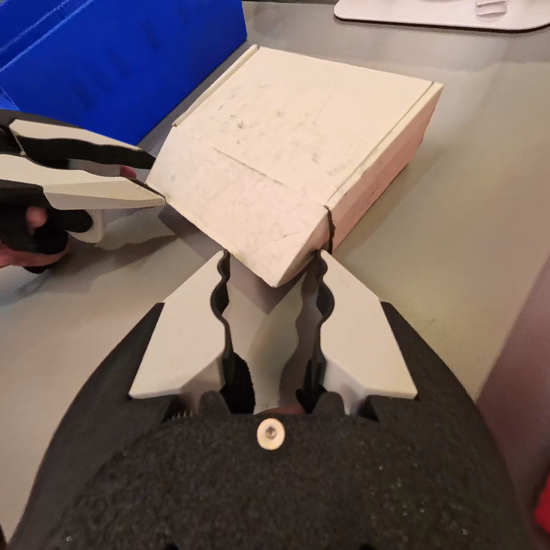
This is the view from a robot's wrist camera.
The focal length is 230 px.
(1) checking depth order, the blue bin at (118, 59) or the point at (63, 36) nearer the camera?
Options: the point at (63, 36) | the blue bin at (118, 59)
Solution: the point at (63, 36)
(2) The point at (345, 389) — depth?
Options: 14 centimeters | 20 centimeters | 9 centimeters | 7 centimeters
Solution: 7 centimeters
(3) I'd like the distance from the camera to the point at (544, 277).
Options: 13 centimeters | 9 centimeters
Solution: 13 centimeters
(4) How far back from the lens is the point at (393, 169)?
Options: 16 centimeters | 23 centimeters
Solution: 16 centimeters
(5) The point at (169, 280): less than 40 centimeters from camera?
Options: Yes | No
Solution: Yes
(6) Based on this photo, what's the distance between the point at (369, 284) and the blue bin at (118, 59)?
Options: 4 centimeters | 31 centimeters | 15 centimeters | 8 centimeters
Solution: 31 centimeters
